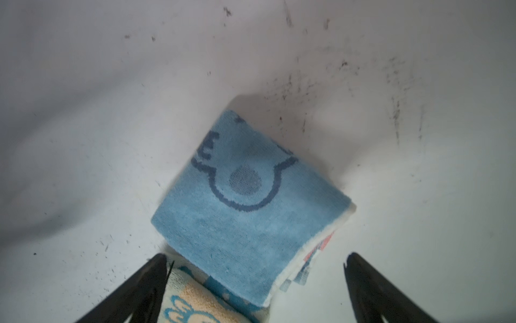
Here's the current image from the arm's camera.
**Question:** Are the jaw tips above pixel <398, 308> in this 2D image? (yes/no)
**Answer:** yes

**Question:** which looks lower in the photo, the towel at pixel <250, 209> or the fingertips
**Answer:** the fingertips

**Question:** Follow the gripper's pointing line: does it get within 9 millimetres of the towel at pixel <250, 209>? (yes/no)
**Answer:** no

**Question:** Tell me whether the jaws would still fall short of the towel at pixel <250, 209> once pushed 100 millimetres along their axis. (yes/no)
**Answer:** no

